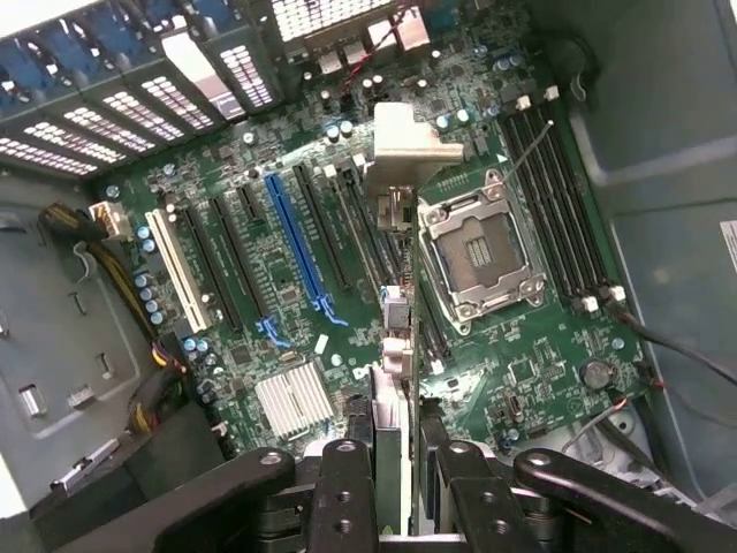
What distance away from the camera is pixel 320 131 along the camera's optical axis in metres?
0.308

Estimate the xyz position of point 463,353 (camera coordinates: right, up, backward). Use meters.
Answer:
(0.068, -0.050, -0.322)

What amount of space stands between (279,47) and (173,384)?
20.9cm

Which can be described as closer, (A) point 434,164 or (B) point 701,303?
(A) point 434,164

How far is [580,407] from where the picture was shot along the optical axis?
328 millimetres

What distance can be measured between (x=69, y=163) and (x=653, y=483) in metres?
0.447

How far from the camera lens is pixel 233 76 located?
0.783 feet

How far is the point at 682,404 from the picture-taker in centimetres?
30.9

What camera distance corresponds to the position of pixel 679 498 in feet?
1.010

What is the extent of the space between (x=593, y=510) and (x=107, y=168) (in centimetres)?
32.5

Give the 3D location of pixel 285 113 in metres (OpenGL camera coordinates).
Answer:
(-0.056, 0.114, -0.306)

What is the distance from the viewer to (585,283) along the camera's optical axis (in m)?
0.318

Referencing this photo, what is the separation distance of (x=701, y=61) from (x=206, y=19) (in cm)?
21.8

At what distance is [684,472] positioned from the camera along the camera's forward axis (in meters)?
0.334

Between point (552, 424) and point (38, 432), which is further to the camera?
point (552, 424)

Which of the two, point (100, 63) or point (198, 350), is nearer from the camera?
point (100, 63)

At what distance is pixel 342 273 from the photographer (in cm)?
30.7
